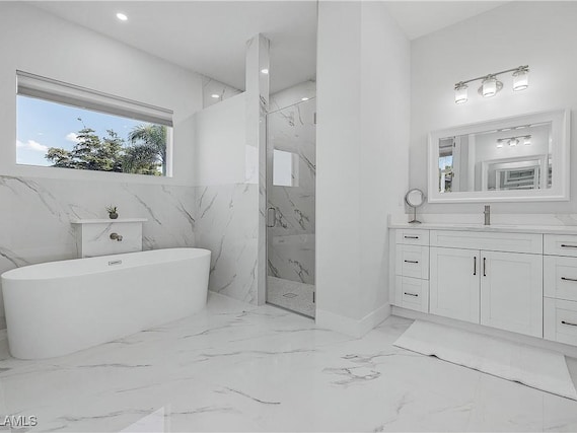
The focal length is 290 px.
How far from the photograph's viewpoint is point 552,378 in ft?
5.58

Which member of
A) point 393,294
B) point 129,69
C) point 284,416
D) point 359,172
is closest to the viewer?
point 284,416

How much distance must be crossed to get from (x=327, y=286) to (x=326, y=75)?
5.93 feet

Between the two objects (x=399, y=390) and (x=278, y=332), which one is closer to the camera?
(x=399, y=390)

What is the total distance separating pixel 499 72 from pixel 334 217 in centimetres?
201

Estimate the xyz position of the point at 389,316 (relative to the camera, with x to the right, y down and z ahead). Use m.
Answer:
(0.96, 0.95, 2.74)

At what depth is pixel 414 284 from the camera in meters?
2.61

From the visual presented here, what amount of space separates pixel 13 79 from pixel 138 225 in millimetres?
1625

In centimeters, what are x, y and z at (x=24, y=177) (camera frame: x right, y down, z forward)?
(-232, -34, 258)

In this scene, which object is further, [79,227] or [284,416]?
[79,227]

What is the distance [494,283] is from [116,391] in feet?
8.63

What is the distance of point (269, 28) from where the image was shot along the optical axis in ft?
9.91

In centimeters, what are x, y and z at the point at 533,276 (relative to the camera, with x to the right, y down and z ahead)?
(174, 43, 205)

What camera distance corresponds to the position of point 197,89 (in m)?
3.92

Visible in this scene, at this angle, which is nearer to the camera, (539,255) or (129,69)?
(539,255)

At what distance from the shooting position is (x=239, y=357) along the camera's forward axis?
6.51 feet

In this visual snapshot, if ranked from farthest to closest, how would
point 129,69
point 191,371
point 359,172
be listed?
point 129,69 > point 359,172 > point 191,371

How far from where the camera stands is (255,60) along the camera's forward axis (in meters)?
3.13

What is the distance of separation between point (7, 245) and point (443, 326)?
3790 mm

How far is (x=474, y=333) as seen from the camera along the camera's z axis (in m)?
2.35

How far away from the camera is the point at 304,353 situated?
2.05 meters

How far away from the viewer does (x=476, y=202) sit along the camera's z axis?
2.71 m

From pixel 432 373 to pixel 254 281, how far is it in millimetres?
1860
